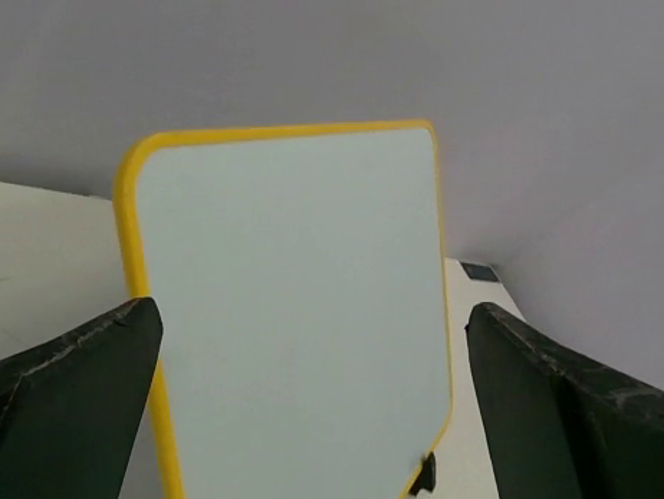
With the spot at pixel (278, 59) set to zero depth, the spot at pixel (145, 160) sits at -0.204 m.
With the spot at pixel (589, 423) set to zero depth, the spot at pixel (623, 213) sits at 0.793 m.
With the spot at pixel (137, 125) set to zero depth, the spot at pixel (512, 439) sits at -0.296 m.
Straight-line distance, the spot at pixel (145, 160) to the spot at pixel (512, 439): 0.157 m.
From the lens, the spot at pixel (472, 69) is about 0.511 m away.
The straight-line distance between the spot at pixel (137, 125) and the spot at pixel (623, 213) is 0.755 m.
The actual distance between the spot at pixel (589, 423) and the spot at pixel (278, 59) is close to 0.376 m.
